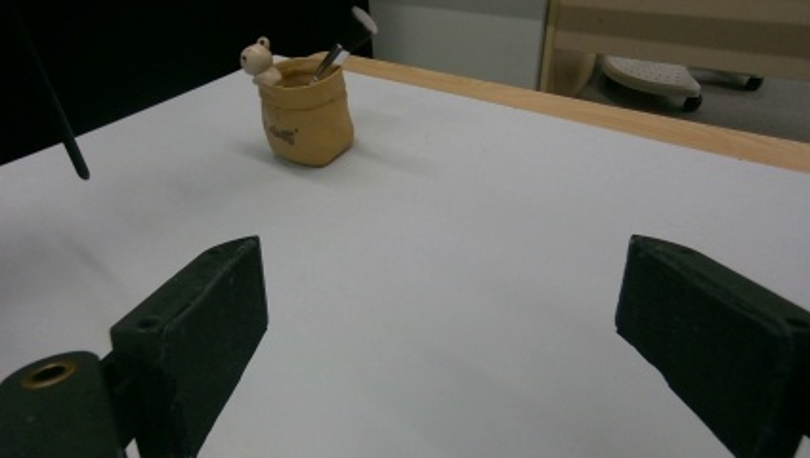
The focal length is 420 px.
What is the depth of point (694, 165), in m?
0.340
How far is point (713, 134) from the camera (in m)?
0.410
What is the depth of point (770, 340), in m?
0.062
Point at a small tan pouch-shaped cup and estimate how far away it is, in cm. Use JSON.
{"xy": [304, 109], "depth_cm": 34.8}
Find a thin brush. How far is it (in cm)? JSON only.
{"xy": [363, 33], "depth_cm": 33.7}
